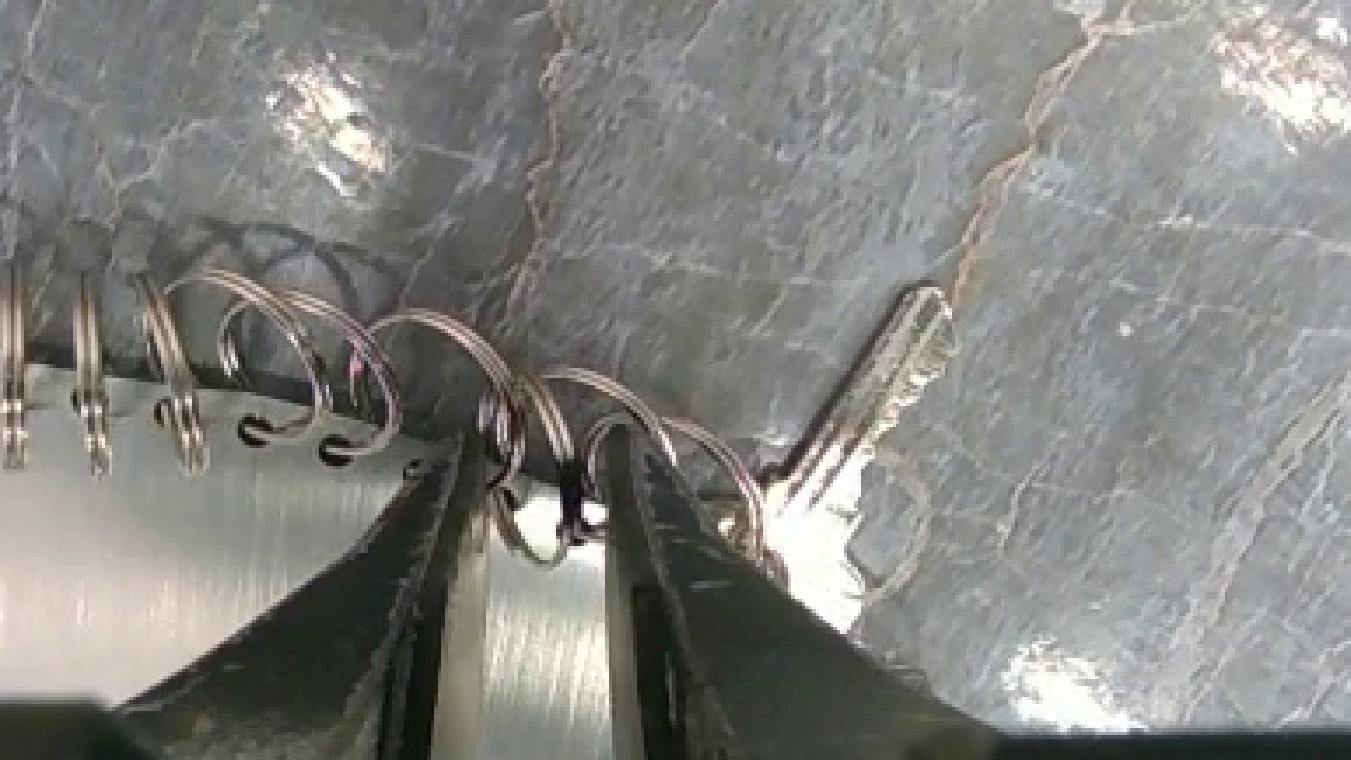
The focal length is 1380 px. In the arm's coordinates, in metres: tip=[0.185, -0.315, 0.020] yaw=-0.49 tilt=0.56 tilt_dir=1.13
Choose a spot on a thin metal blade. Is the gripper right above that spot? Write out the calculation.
Thin metal blade: at (876, 394)
Spot straight below the gripper: (546, 433)
Error right in the image ≈ 0.038 m
Error up in the image ≈ 0.005 m
Image right, in the arm's axes = (cos(yaw), sin(yaw)) = (cos(-0.49), sin(-0.49)) = (0.882, -0.471)
Image up, in the arm's axes = (-sin(yaw), cos(yaw)) = (0.471, 0.882)
Move = error right × image right + error up × image up = 0.038 × (0.882, -0.471) + 0.005 × (0.471, 0.882) = (0.036, -0.013) m
Goal = tip + move = (0.185, -0.315) + (0.036, -0.013) = (0.221, -0.328) m
Length of the move = √(0.036² + (-0.013)²) = 0.038 m
Lined up (within 0.02 m)? 0.038 ≥ 0.02, so no
